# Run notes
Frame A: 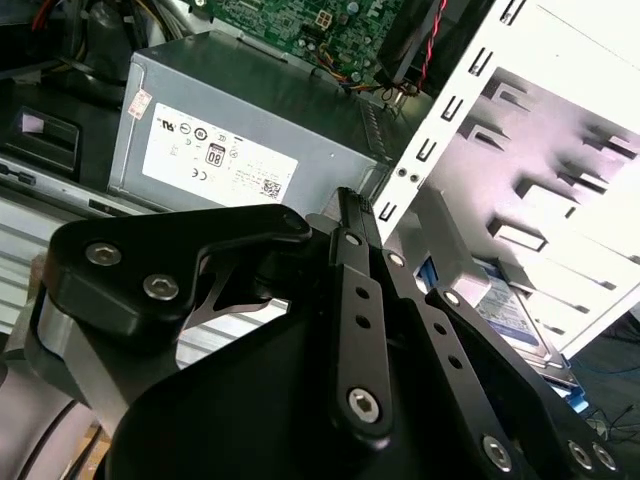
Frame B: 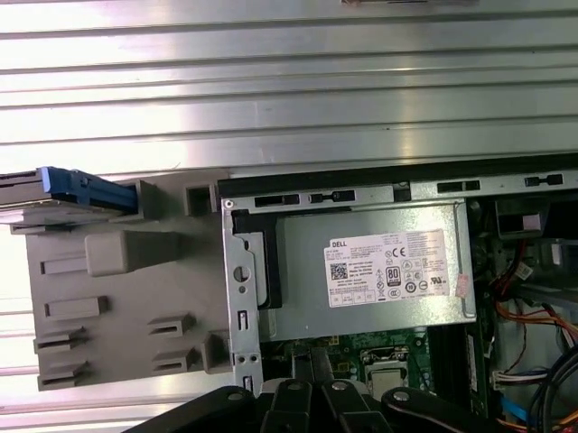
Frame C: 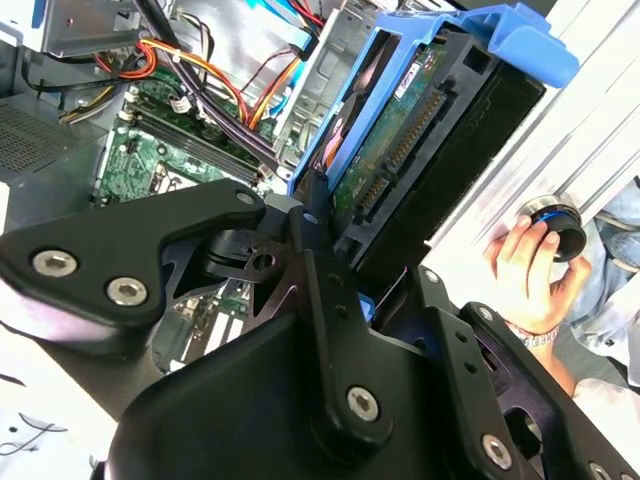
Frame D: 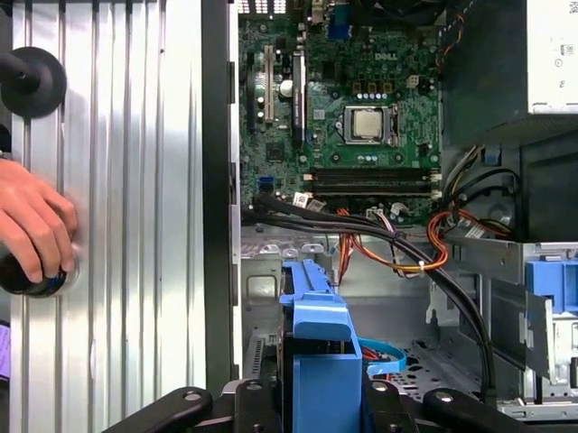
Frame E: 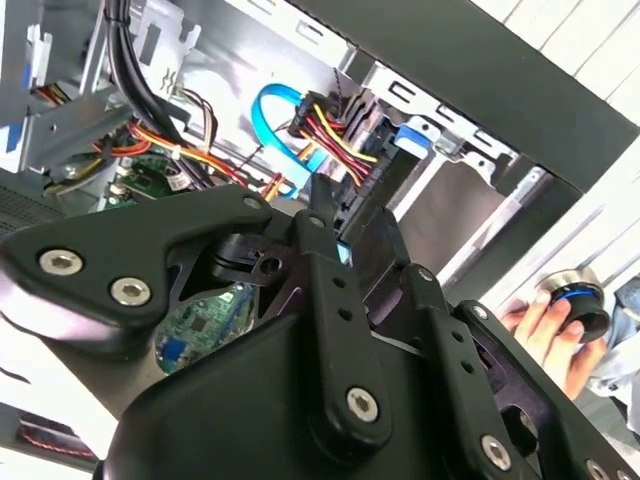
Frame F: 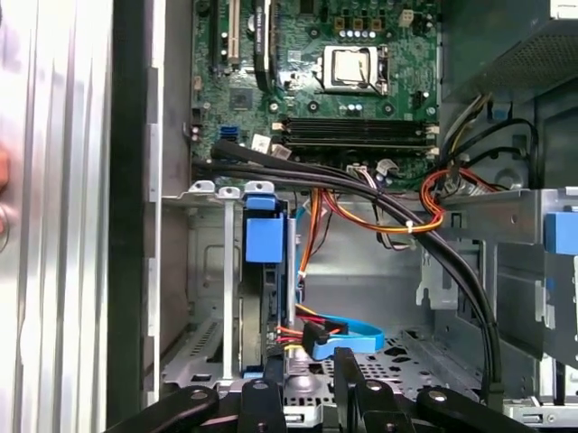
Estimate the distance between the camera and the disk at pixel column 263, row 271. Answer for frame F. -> 21.7 cm from the camera.
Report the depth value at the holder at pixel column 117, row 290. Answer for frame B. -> It's 36.8 cm away.
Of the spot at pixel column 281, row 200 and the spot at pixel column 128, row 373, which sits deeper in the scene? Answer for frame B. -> Looks like the spot at pixel column 128, row 373.
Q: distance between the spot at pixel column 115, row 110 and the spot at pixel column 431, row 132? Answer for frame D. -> Estimated: 38.2 cm.
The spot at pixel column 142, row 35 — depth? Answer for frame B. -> Depth: 38.7 cm.
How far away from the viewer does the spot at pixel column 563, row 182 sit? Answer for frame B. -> I'd say 21.9 cm.
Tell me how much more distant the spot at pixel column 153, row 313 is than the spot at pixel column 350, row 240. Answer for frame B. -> The spot at pixel column 153, row 313 is 14.5 cm farther back.
